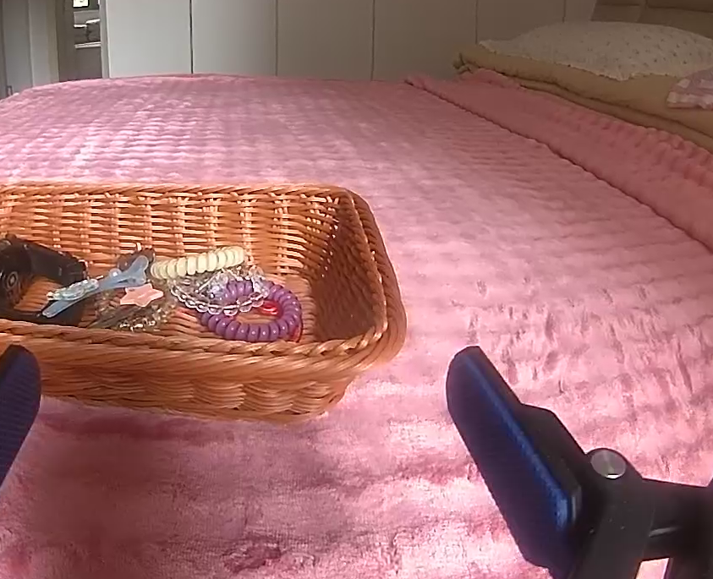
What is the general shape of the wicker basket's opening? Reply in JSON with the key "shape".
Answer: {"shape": "rectangle with rounded corners"}
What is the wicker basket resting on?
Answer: The wicker basket is on a pink bedspread.
Which is further into the scene, the point at <283, 475> or the point at <18, 274>?
Answer: the point at <18, 274>
What distance separates the point at <484, 437> from the camera? Measure in centimetres.
Answer: 10.3cm
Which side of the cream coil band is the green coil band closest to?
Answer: There is no green coil band to be seen; the coil band near the cream one is purple.
Depth reading at the point at <304, 15>? Measure in centimetres.
Answer: 191.5cm
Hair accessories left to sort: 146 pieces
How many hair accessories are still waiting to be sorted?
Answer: 146 pieces
ok so the pink bedspread located at <504, 258> and the spot located at <13, 279>, which one is further away from the camera in this shot
Answer: the pink bedspread
